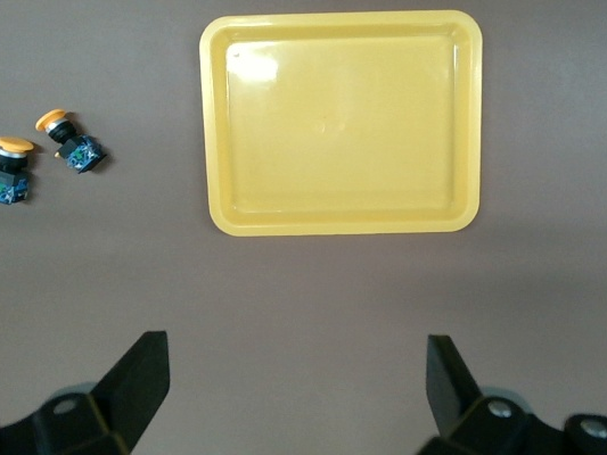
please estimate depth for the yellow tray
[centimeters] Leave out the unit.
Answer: 55.7
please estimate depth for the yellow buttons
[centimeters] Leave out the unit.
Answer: 54.4
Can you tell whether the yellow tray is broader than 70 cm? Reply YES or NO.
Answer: NO
